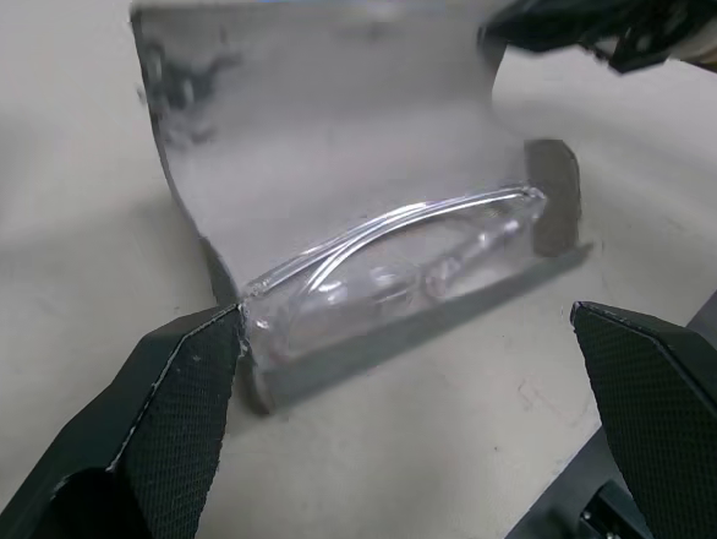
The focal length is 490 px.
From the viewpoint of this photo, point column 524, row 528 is 0.136 m away.
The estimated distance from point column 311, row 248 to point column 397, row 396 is 0.069 m.
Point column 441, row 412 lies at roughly 0.161 m from the camera.
